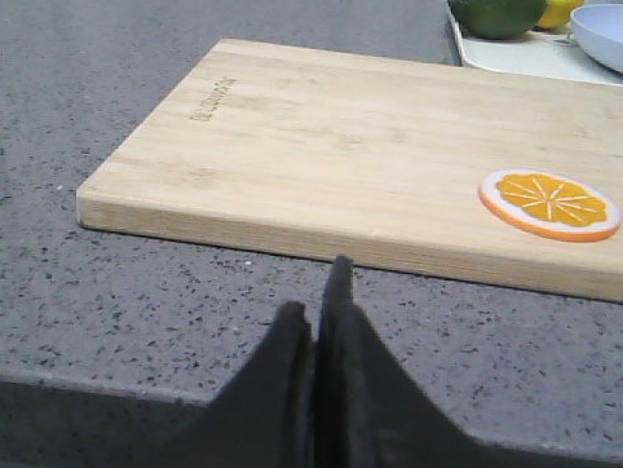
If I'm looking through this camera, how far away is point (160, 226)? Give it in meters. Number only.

0.255

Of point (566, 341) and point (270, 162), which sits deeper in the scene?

point (270, 162)

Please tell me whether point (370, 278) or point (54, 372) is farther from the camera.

point (370, 278)

